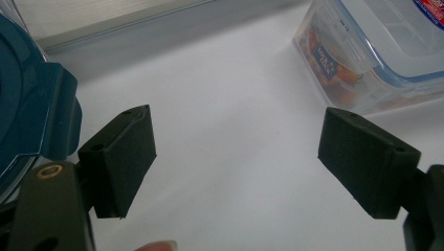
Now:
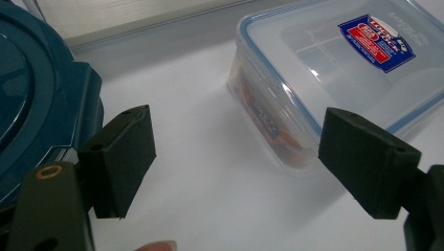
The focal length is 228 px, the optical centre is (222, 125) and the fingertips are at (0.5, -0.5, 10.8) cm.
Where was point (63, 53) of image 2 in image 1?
[33, 54]
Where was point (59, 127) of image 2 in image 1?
[26, 133]
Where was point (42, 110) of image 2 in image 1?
[8, 115]
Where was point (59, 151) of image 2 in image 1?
[26, 159]
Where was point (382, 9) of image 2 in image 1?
out of view
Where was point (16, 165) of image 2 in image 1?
out of view
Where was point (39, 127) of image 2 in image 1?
[4, 134]
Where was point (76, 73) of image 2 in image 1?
[46, 75]
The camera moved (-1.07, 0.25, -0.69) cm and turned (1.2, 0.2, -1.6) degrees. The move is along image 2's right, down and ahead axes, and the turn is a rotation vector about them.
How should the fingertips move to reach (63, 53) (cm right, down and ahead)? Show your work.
Match in image 1: (33, 54)
Lens distortion: small
Corrected for the turn = (33, 54) rotated by (-1.2, -0.2, 1.6) degrees = (35, 54)
Parallax in x = 35 - 63 = -28 px
Pixels from centre = 35 - 222 = -187 px
Depth = (focal length × move right - pixels from centre × move ahead) / parallax = (228 × (-1.07) - (-187) × (-0.69)) / (-28) = (-243.96 - 129.03) / (-28) = -372.99 / (-28) = 13.3 cm
Right of the camera = (x - centre x) × depth / focal length = (63 - 222) × 13.3 / 228 = -9.3 cm
Down from the camera = (y - centre y) × depth / focal length = (53 - 125) × 13.3 / 228 = -4.2 cm
From the fingertips = (right, down, depth) - fingertips = (-9.3, -4.2, 13.3) - (0.5, -0.5, 10.8) = (-9.8, -3.7, 2.5) cm
Would closing now pinch that exact spot? no
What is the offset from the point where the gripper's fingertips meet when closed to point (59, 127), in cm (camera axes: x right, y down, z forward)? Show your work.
Match in image 1: (26, 133)
Lens distortion: small
Corrected for the turn = (26, 133) rotated by (-1.2, -0.2, 1.6) degrees = (24, 132)
Parallax in x = 24 - 59 = -35 px
Pixels from centre = 24 - 222 = -198 px
Depth = (focal length × move right - pixels from centre × move ahead) / parallax = (228 × (-1.07) - (-198) × (-0.69)) / (-35) = (-243.96 - 136.62) / (-35) = -380.58 / (-35) = 10.9 cm
Right of the camera = (x - centre x) × depth / focal length = (59 - 222) × 10.9 / 228 = -7.8 cm
Down from the camera = (y - centre y) × depth / focal length = (127 - 125) × 10.9 / 228 = 0.1 cm
From the fingertips = (right, down, depth) - fingertips = (-7.8, 0.1, 10.9) - (0.5, -0.5, 10.8) = (-8.3, 0.6, 0.1) cm
Would closing now pinch that exact spot? no
